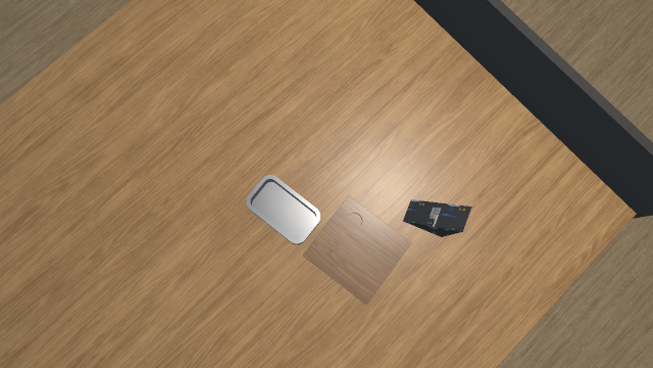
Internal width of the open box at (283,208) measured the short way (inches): 2.9
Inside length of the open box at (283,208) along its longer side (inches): 5.4
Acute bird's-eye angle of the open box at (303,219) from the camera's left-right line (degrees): 38
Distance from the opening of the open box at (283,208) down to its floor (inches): 1.4
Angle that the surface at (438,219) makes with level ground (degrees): 58
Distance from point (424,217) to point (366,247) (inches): 5.6
